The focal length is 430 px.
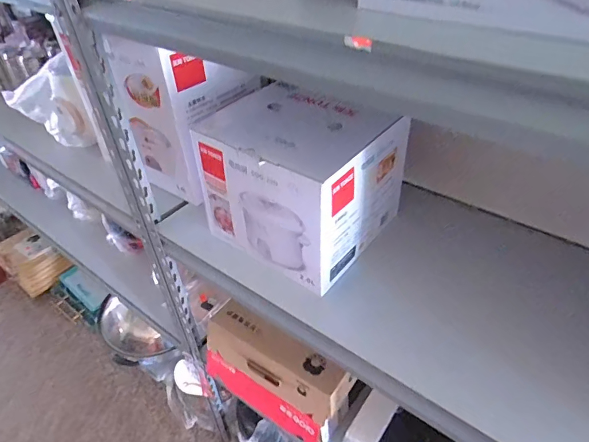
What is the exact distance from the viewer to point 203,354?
3.413ft

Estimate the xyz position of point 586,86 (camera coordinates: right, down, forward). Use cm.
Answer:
(17.0, -7.8, 25.0)

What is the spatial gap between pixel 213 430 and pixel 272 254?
101.0 centimetres

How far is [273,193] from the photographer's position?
0.591 m

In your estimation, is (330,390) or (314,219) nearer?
(314,219)

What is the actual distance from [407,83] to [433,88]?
0.020m

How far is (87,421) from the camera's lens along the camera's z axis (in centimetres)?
150.4

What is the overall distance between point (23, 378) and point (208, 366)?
100.5 centimetres

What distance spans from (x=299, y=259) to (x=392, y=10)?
1.211 ft

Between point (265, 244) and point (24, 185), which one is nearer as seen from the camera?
point (265, 244)

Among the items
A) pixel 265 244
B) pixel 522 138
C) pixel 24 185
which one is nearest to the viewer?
pixel 522 138

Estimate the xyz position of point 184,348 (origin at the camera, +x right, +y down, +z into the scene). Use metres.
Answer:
(-0.279, 0.324, 1.090)

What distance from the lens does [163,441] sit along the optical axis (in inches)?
54.94

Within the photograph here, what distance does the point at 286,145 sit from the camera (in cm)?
58.3

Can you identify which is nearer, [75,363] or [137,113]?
[137,113]

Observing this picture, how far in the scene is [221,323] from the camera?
0.925m

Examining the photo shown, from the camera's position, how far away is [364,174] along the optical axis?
24.03 inches

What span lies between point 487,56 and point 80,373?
1.770 metres

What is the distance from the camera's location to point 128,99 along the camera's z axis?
2.493ft

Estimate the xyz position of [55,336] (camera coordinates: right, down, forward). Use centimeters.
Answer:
(-95.4, 46.2, 171.4)

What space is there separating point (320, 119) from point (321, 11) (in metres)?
0.210

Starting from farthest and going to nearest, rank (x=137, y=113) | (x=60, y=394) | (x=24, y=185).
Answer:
(x=24, y=185)
(x=60, y=394)
(x=137, y=113)

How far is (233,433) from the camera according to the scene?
1.299 metres
